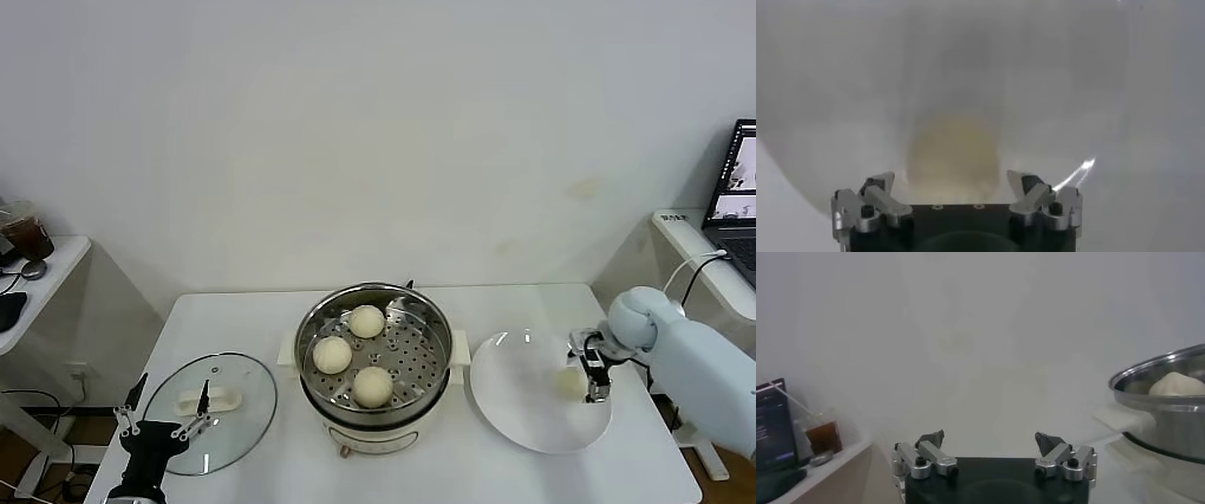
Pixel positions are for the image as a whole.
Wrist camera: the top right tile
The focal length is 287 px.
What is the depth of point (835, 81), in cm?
22.6
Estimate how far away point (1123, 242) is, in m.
0.30
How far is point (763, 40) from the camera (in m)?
0.21
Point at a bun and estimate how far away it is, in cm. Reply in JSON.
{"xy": [954, 153], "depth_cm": 24.9}
